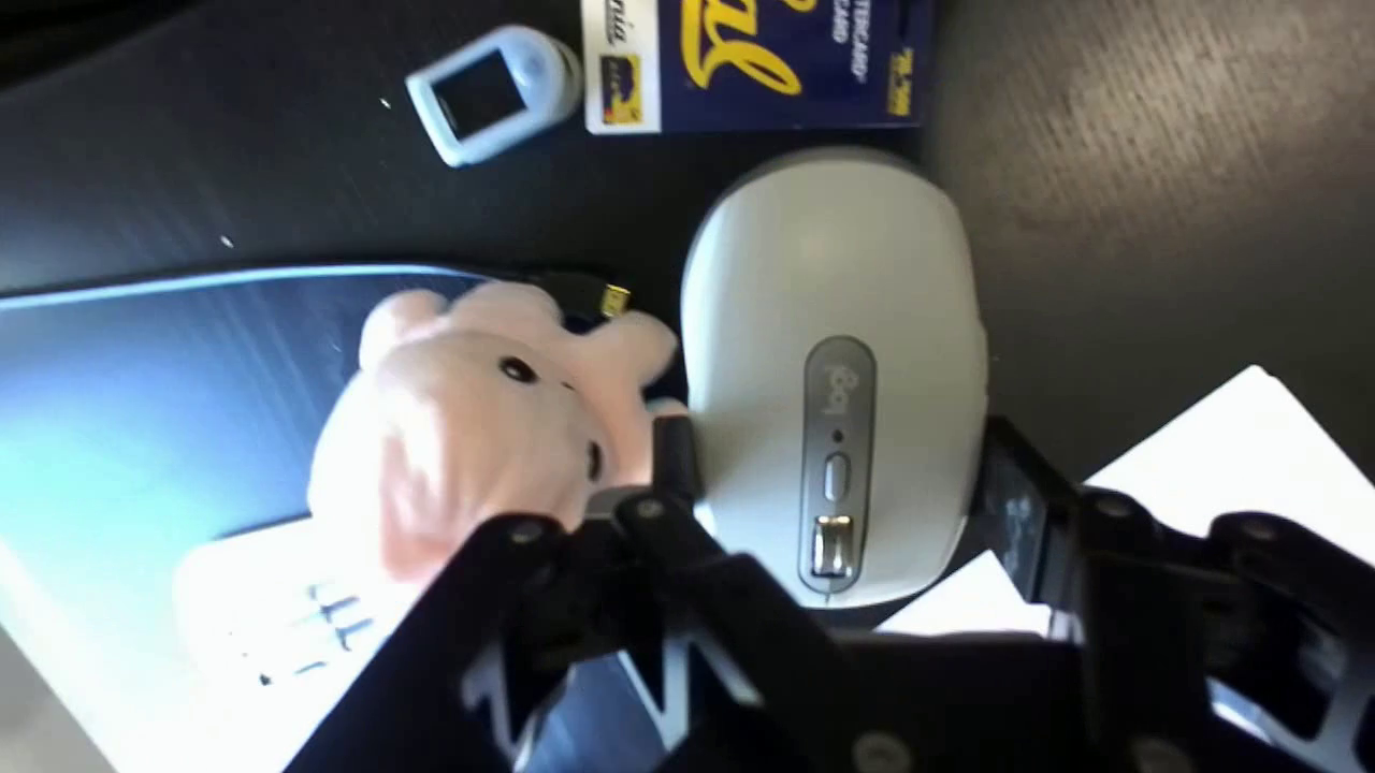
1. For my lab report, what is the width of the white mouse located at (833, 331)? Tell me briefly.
The span of the white mouse located at (833, 331) from edge to edge is 6.0cm.
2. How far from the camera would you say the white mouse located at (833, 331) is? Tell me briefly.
The white mouse located at (833, 331) has a depth from the camera of 15.2cm.
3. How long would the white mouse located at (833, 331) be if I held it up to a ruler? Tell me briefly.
The longest visible dimension of the white mouse located at (833, 331) is 9.4cm.
